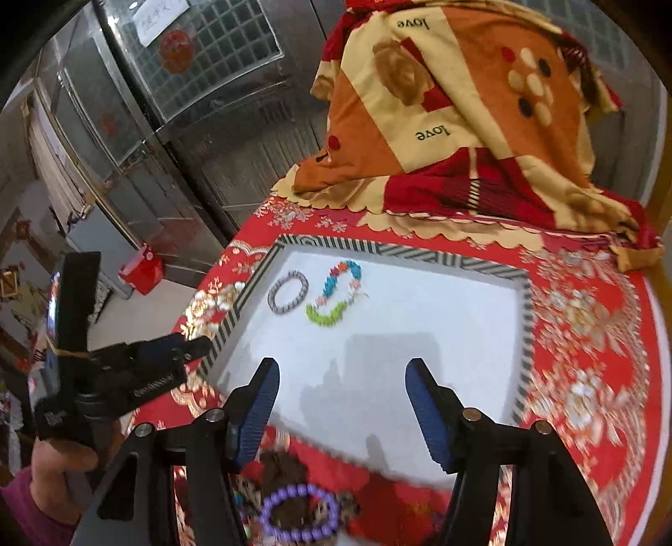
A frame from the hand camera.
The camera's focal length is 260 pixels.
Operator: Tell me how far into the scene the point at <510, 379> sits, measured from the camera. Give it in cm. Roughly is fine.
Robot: It's roughly 20 cm from the lens.
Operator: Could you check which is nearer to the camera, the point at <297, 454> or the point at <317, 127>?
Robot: Going with the point at <297, 454>.
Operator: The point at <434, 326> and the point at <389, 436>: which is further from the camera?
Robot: the point at <434, 326>
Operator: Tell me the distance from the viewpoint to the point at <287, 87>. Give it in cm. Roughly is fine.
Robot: 51 cm or so.
